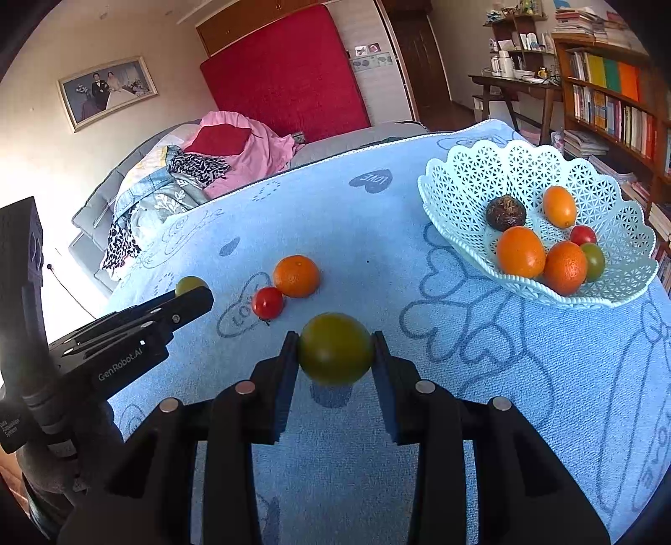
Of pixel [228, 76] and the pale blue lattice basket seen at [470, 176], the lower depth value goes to the pale blue lattice basket seen at [470, 176].
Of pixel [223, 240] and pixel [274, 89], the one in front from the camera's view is pixel [223, 240].
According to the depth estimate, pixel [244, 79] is 2.35 meters from the camera.
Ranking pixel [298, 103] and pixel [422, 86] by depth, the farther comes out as pixel [422, 86].
